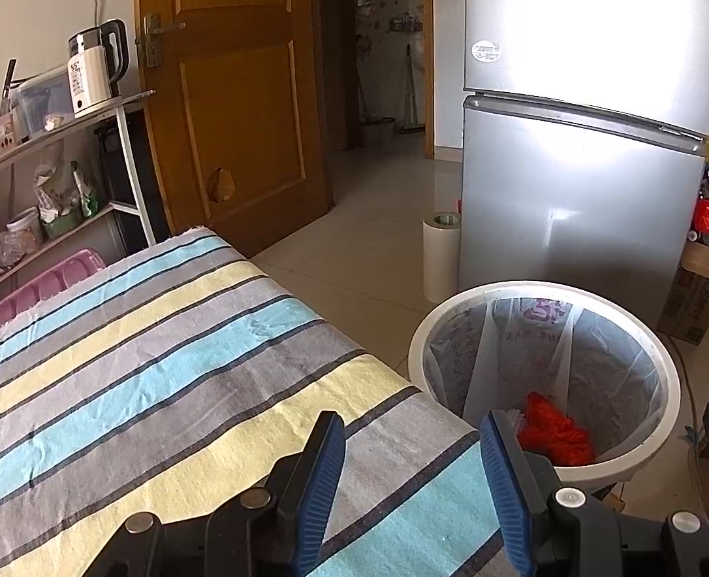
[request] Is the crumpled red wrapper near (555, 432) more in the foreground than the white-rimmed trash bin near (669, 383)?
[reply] No.
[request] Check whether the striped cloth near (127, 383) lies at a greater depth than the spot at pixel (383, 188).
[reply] No.
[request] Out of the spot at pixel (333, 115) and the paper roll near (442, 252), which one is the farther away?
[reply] spot at pixel (333, 115)
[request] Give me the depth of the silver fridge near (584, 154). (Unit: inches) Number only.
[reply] 24.0
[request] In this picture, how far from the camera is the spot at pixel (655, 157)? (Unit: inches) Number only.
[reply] 20.5
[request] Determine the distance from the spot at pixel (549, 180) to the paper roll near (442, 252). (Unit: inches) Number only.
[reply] 17.7
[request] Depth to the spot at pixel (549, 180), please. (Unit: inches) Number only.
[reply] 26.7
